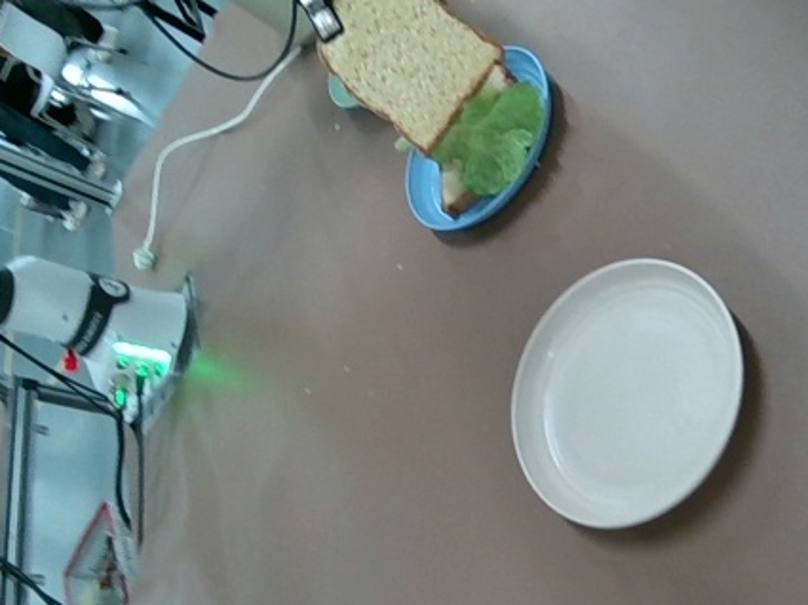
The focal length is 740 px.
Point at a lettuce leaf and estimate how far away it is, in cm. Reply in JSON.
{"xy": [491, 141], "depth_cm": 68.7}
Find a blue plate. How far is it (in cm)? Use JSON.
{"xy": [423, 179], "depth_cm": 78.6}
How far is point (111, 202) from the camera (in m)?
1.666
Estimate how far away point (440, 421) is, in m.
0.693
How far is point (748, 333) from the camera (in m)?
0.502
